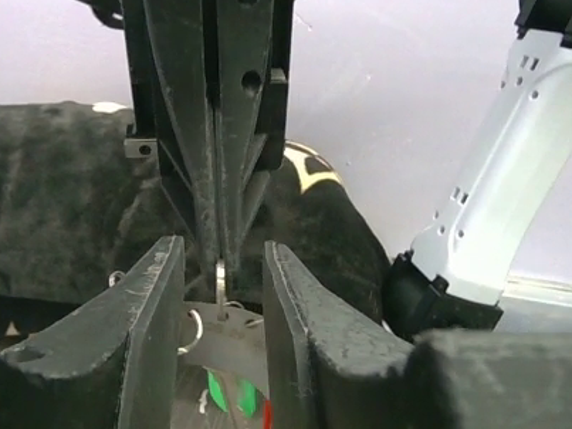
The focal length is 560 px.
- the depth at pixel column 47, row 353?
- about 71 mm
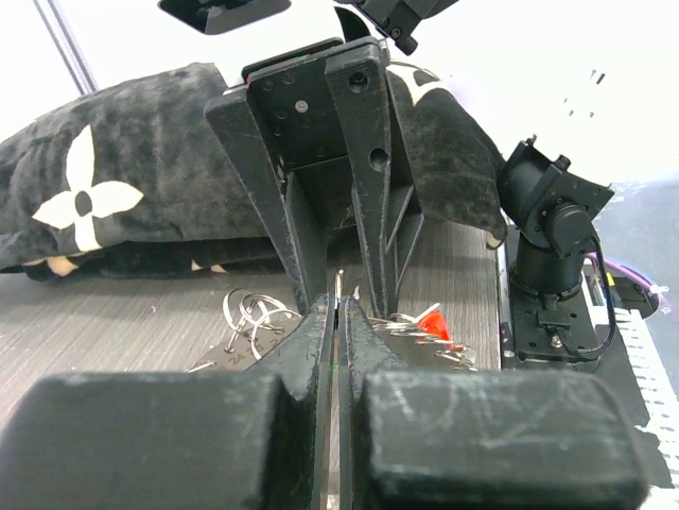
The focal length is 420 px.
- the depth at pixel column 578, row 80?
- about 334 mm
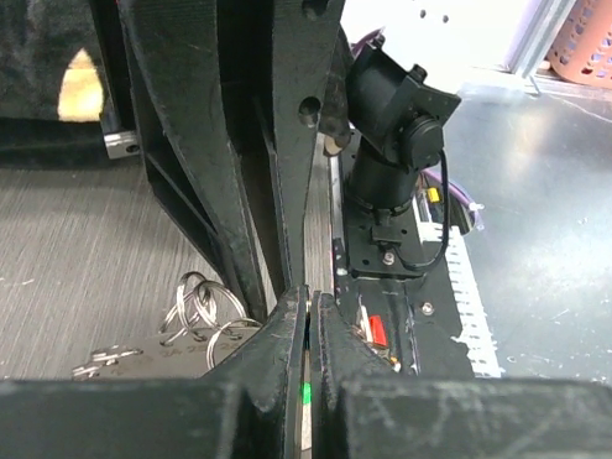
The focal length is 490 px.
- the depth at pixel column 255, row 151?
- about 182 mm
